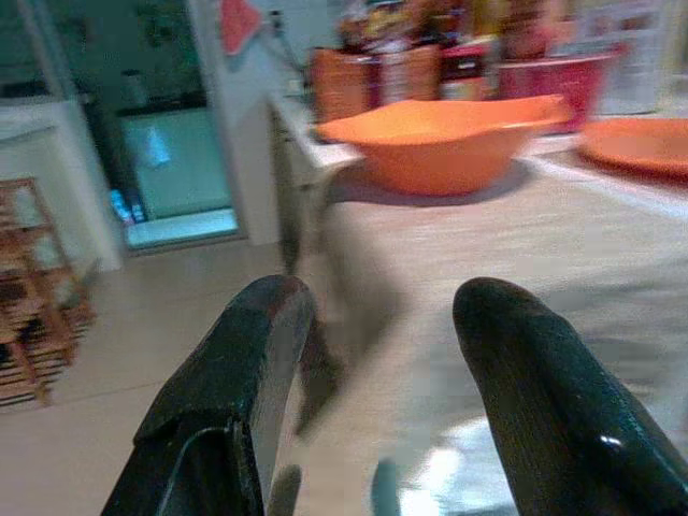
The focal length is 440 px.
Operator: Now determine: the point at (443, 457) or the point at (360, 39), which is farther from the camera? Return JSON.
Robot: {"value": "point at (360, 39)"}
Operator: Now determine: the point at (396, 79) or the point at (466, 339), which is farther from the camera? Return JSON.
Robot: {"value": "point at (396, 79)"}
Operator: Now determine: the point at (280, 297) or the point at (419, 203), which is farther from the camera? Return JSON.
Robot: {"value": "point at (419, 203)"}
Operator: what depth is the point at (489, 395) at
(in cm) Round it. Return JSON.
Robot: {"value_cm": 9}
Operator: Let me check the distance from the point at (489, 395) to the point at (443, 457). (in cm) Round it. Return JSON.
Robot: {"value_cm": 16}
Operator: need distance the point at (280, 297) to the point at (419, 203)
(in cm) Round it. Return JSON.
Robot: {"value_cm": 27}
